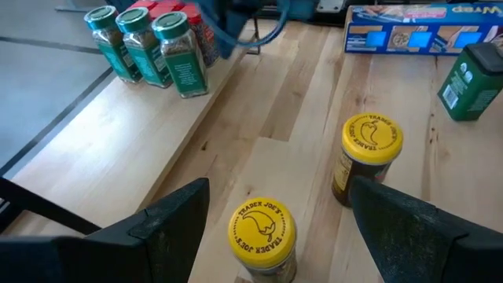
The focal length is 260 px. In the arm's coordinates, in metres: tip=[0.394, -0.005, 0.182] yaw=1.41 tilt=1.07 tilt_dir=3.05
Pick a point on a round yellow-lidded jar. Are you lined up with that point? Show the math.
Round yellow-lidded jar: pixel (262, 235)
Where the gripper would land if lowered straight down: (284, 249)
Offset right in the image ≈ -0.015 m
Offset up in the image ≈ 0.009 m
Image right, in the arm's axes = (cos(yaw), sin(yaw)) = (cos(1.41), sin(1.41)) = (0.160, 0.987)
Image up, in the arm's axes = (-sin(yaw), cos(yaw)) = (-0.987, 0.160)
Move = offset right × image right + offset up × image up = -0.015 × (0.160, 0.987) + 0.009 × (-0.987, 0.160) = (-0.011, -0.013) m
New position = tip + move = (0.394, -0.005) + (-0.011, -0.013) = (0.383, -0.018) m
Distance to move = √((-0.011)² + (-0.013)²) = 0.017 m
Lined up (within 0.02 m)? 0.017 < 0.02, so yes
